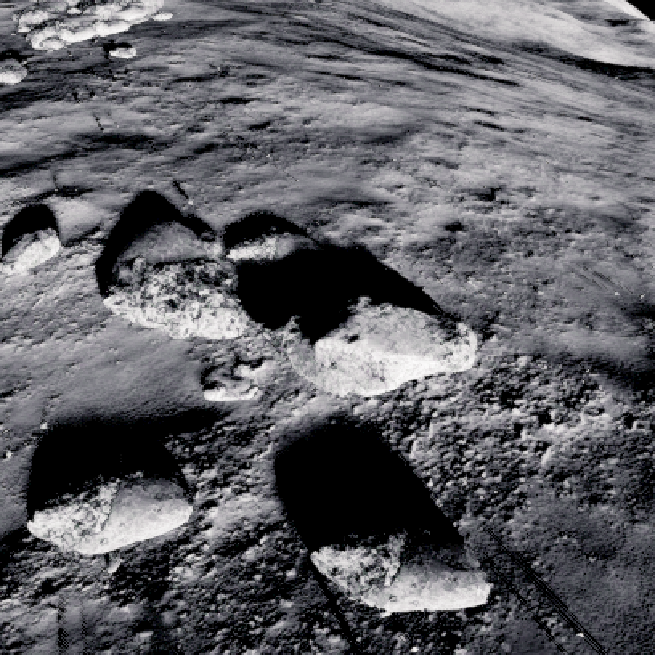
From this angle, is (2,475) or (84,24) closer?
(2,475)

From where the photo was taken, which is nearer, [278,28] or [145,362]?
[145,362]

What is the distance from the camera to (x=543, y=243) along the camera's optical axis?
729cm

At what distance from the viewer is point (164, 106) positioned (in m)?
9.06

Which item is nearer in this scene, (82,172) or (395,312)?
(395,312)

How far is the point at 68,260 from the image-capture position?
5.89 meters

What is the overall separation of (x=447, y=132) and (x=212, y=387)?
7452 mm

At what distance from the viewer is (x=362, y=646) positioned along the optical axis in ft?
11.0

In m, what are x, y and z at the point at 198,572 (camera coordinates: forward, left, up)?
(3.66, 0.90, -1.67)

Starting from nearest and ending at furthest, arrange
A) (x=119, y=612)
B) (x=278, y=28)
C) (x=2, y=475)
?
(x=119, y=612), (x=2, y=475), (x=278, y=28)

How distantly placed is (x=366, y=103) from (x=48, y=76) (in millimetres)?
6353

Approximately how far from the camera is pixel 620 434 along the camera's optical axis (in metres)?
4.69

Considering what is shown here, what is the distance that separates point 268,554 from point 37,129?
7787mm

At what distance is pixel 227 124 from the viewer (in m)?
8.90

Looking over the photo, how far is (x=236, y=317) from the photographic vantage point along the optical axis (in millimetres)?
5090

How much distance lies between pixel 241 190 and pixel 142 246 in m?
2.02

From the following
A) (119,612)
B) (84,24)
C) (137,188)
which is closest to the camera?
(119,612)

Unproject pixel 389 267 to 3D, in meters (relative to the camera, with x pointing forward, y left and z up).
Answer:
(6.13, -0.74, 0.75)

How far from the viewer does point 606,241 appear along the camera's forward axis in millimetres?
7661

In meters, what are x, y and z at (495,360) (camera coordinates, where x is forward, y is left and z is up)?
(5.13, -1.65, -0.30)

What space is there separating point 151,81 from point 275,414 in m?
8.16

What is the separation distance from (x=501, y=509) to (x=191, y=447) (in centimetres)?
249

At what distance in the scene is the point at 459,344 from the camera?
4.71 metres
